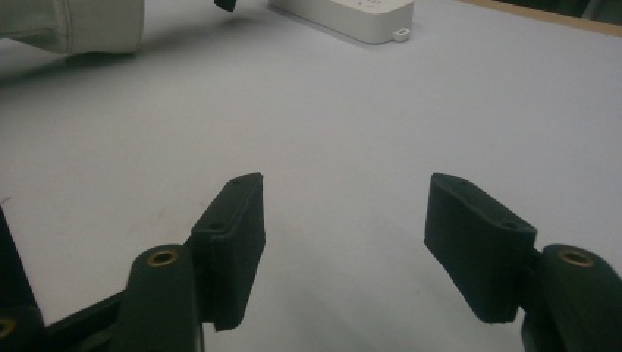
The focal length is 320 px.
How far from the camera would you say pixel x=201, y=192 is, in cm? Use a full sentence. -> The camera sees pixel x=201, y=192 at a depth of 19.1 cm.
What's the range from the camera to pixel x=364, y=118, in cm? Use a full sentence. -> Pixel x=364, y=118 has a depth from the camera of 24.0 cm.
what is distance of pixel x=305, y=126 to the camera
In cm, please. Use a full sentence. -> The estimated depth of pixel x=305, y=126 from the camera is 23.4 cm.
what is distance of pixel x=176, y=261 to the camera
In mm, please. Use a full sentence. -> The camera is separated from pixel x=176, y=261 by 64 mm.
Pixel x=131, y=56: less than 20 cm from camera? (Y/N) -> N
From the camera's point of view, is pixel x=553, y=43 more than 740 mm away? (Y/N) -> N
